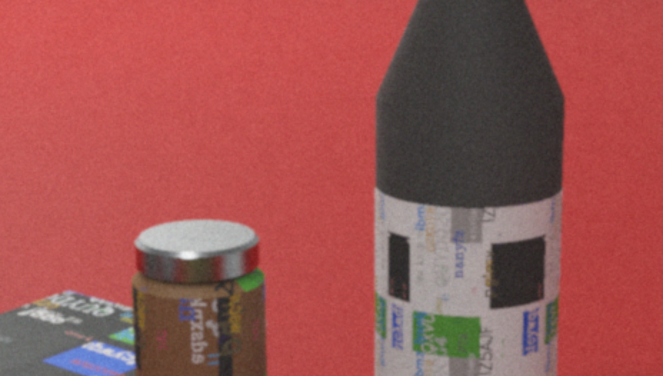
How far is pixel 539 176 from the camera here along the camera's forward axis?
0.575 meters

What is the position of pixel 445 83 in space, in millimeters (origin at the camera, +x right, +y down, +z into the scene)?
(43, -40, 564)

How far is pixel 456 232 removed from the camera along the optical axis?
572 mm

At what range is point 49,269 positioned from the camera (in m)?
1.001

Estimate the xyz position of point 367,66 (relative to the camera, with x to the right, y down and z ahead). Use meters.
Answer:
(0.044, -0.147, 1.791)

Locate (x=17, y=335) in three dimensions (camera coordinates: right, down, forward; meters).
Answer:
(-0.168, 0.079, 0.790)

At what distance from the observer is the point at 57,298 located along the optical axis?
850 millimetres

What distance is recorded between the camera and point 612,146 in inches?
53.32

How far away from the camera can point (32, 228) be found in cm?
110.2

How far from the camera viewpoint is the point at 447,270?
1.891ft

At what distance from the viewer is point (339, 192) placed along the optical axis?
1199mm

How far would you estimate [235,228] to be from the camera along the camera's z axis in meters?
0.678
